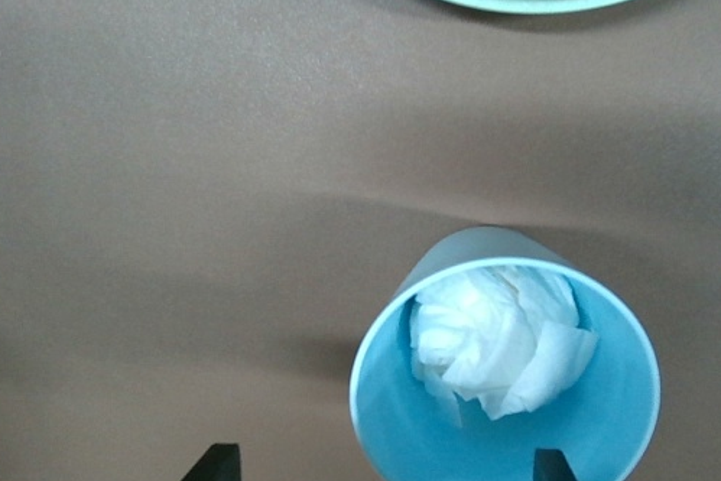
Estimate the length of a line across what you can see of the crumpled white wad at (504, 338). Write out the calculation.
Physical size ≈ 5.5 cm
Edges: (411, 361), (579, 321)
Size in the image = √((579 − 411)² + (361 − 321)²) = 173 px
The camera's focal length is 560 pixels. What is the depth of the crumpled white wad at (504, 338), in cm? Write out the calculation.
Distance from the camera = focal length × physical size / size in the image = 560 × 5.5 / 173 = 17.8 cm
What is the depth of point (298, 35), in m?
0.20
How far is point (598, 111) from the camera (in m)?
0.20
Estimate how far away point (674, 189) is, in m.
0.20
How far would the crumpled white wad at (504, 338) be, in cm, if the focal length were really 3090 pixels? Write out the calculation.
Distance from the camera = focal length × physical size / size in the image = 3090 × 5.5 / 173 = 98.2 cm
